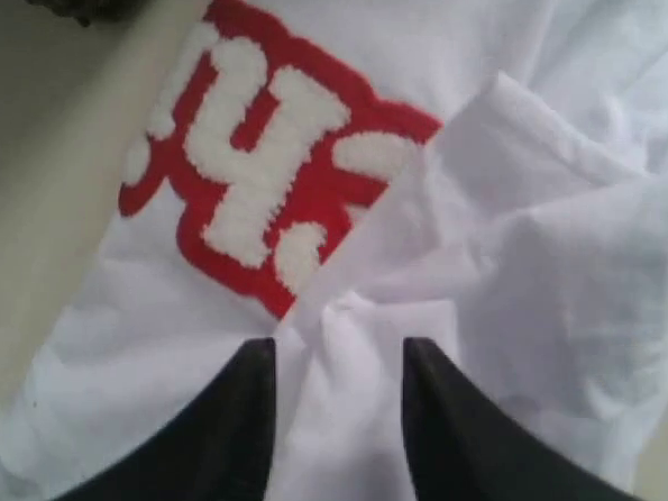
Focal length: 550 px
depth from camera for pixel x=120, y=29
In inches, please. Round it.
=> About 10 inches.
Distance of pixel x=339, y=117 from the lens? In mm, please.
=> About 179 millimetres.
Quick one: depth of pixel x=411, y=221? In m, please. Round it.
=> About 0.17 metres.
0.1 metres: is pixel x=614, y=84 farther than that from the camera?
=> Yes.
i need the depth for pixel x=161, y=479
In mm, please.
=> About 69 millimetres.
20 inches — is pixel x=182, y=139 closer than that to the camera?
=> Yes.
